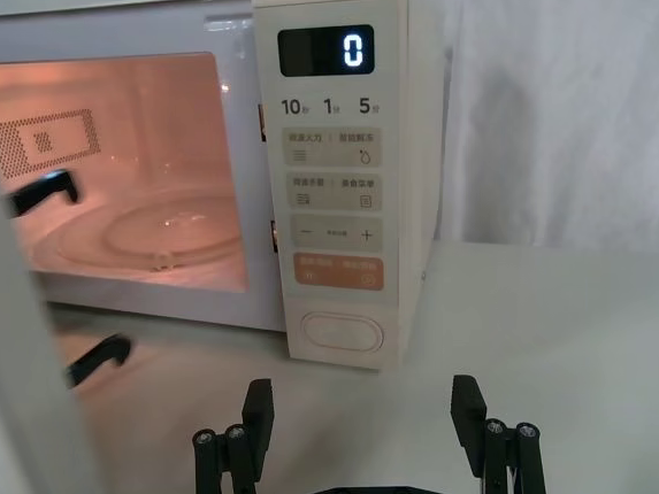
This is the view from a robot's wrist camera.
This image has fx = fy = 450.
how about the spot at (146, 152), is it farther than 0.3 m from the camera
Return a boolean. True
Of the control panel at (337, 170) and the spot at (224, 356), which is a longer way from the camera? The spot at (224, 356).
I'm trying to figure out if the spot at (306, 419) or the spot at (614, 263) is closer to the camera. Which? The spot at (306, 419).
Looking at this photo, is the spot at (129, 395) or the spot at (301, 205) farther from where the picture was taken? The spot at (129, 395).
Guess how far the spot at (602, 391) is from the lens. I need it in m. 0.302 m.
